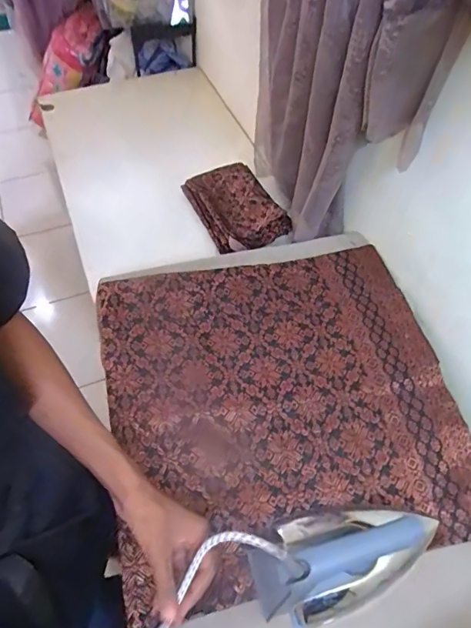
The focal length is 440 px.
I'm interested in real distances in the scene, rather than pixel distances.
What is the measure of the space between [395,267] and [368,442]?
32.5 centimetres

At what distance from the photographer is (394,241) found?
765mm

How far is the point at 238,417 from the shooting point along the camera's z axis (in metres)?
0.612

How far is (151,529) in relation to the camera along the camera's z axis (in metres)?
0.450

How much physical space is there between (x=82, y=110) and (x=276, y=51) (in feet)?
2.741

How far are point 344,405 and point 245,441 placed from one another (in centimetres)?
15.5

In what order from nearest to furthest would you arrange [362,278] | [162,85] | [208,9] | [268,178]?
1. [362,278]
2. [268,178]
3. [208,9]
4. [162,85]

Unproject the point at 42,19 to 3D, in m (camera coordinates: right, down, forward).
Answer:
(-0.927, -1.416, 2.093)

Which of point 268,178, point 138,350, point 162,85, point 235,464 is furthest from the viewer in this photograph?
point 162,85

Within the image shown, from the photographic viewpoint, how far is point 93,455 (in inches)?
18.05

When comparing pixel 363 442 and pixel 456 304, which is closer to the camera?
pixel 363 442

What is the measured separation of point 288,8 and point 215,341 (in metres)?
0.605

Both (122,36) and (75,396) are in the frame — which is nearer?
(75,396)

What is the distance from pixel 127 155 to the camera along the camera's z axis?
1.436 m

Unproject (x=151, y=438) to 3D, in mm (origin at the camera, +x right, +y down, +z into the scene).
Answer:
(-111, 166, 581)

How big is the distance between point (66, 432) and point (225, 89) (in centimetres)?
124.7

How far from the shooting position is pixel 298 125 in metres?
0.873

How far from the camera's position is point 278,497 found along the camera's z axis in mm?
558

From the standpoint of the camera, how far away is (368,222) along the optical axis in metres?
0.801

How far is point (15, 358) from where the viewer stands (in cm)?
43.8

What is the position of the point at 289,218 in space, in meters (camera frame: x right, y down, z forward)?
(0.128, -0.225, 1.030)

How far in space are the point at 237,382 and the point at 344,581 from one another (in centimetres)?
28.1

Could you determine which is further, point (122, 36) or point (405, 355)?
point (122, 36)
